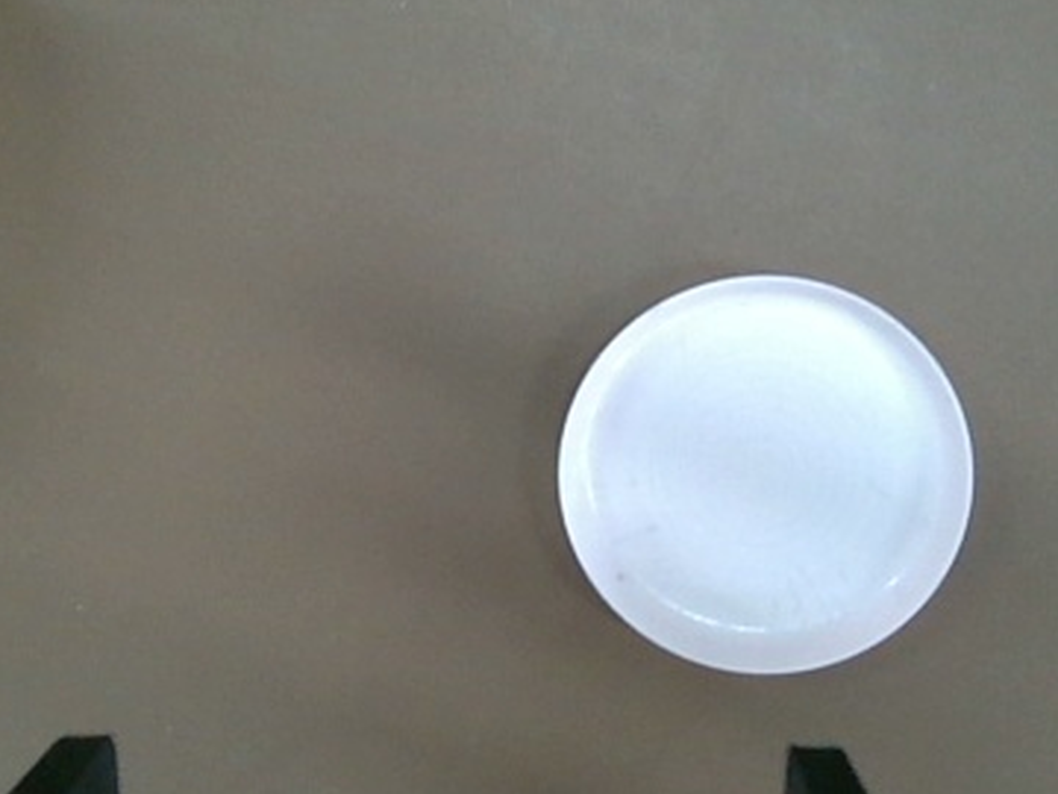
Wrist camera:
<question>Planning a pinch grasp: is the small white plate narrower than the 9 centimetres finger gap? Reply YES or NO.</question>
<answer>NO</answer>
<question>What's the range from the camera to the small white plate, in centimetres? Reply in plain English.</question>
<answer>That's 53.0 centimetres.</answer>
